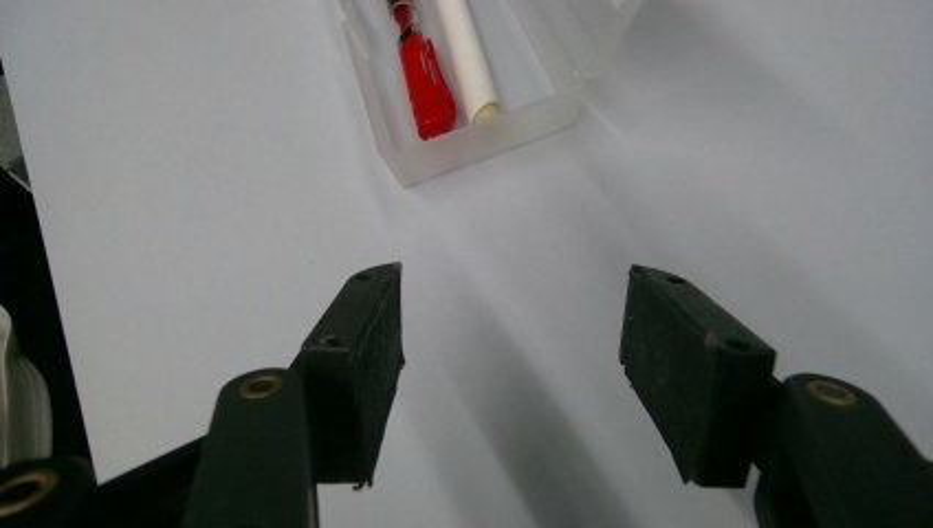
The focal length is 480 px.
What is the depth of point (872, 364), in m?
0.126
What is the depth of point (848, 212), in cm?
14.3
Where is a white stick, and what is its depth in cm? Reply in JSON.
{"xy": [472, 71], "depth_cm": 19.0}
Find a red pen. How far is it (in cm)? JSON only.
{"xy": [430, 93], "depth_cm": 18.1}
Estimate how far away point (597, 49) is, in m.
0.185
